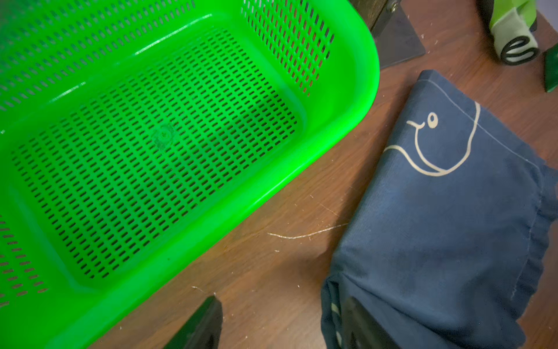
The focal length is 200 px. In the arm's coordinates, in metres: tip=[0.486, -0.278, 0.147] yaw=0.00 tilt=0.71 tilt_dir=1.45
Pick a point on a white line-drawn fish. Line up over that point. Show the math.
White line-drawn fish: pixel (446, 142)
Spot straight below the gripper: (267, 258)
Error right in the picture ≈ 0.230 m
Error up in the picture ≈ 0.131 m
Picture right, in the arm's axes = (cos(yaw), sin(yaw)) = (cos(0.00), sin(0.00)) = (1.000, 0.000)
Picture up, in the arm's axes = (-sin(yaw), cos(yaw)) = (0.000, 1.000)
Move = error right * picture right + error up * picture up = 0.230 * (1.000, 0.000) + 0.131 * (0.000, 1.000) = (0.230, 0.131) m
New position = tip + move = (0.486, -0.278) + (0.230, 0.131) = (0.716, -0.147) m
Length of the move = sqrt(0.230^2 + 0.131^2) = 0.265 m
Lined up before moving (within 0.02 m)? 0.265 >= 0.02, so no
